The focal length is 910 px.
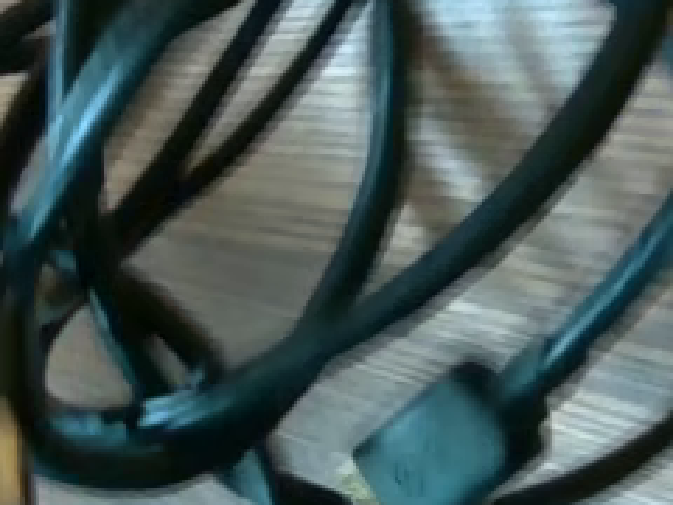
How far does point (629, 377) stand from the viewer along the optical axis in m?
0.153

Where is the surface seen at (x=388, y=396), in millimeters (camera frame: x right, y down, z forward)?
(11, 31, 192)

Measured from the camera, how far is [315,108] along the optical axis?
0.195m

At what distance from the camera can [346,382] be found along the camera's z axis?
20.1 cm

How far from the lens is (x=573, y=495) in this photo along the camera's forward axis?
162 mm

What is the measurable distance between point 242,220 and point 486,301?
0.230 ft

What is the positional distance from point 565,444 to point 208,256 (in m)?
0.103

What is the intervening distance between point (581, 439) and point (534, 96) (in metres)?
0.062

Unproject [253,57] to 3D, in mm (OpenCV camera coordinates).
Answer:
(-18, -42, 203)

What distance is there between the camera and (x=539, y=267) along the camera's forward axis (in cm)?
16.2

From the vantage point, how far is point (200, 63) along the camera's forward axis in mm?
218

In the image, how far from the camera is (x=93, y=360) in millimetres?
274

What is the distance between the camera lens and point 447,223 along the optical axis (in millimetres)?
175

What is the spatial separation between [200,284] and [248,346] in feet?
0.071

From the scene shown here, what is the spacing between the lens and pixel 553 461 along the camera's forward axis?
0.166 meters

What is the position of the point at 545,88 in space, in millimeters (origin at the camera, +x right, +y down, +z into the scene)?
(36, -28, 156)

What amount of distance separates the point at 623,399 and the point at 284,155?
0.091 metres
